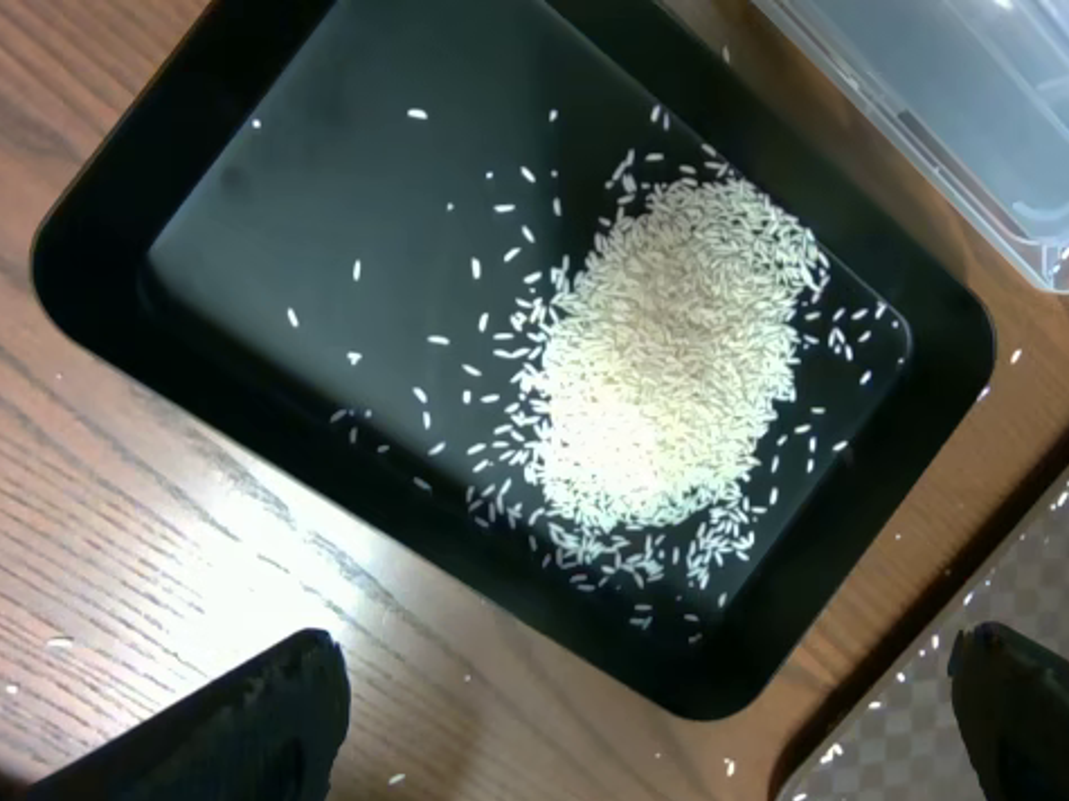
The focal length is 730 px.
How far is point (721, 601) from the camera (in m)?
0.30
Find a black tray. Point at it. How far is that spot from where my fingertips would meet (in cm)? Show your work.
Where the fingertips would meet: at (637, 665), depth ≈ 9.5 cm
Black tray: at (266, 176), depth ≈ 24.6 cm
Ahead = object depth - fingertip depth = 24.6 - 9.5 = 15.1 cm
Right of the fingertips ≈ -12.7 cm
Down from the fingertips ≈ -11.2 cm
Distance = √(ahead² + right² + down²) = √(15.1² + (-12.7)² + (-11.2)²) = 22.7 cm
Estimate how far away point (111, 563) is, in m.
0.26
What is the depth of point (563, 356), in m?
0.28
